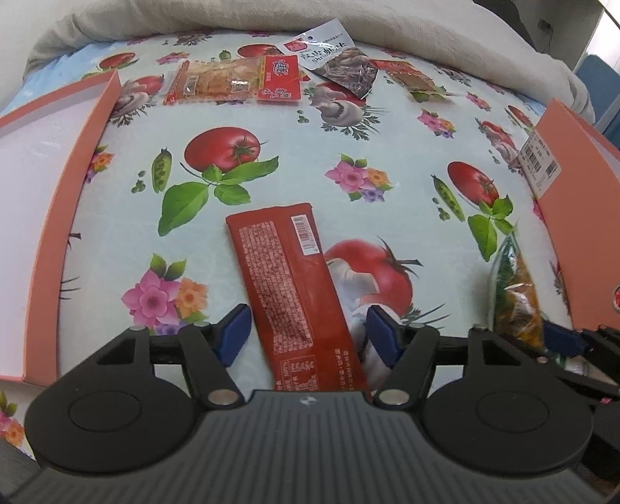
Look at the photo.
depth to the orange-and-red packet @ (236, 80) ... 300 mm
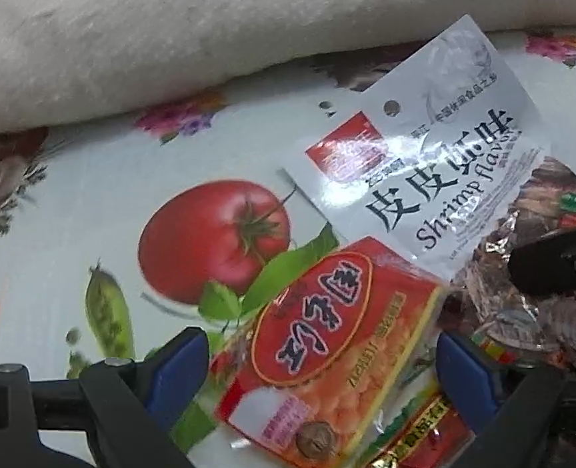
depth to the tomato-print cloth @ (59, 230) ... 234 mm
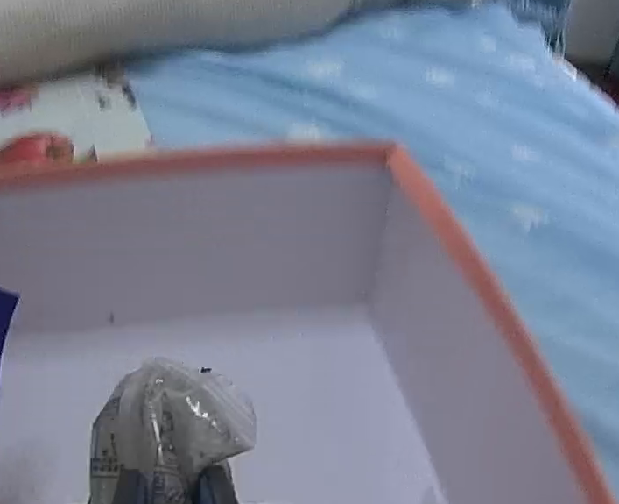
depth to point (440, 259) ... 315 mm
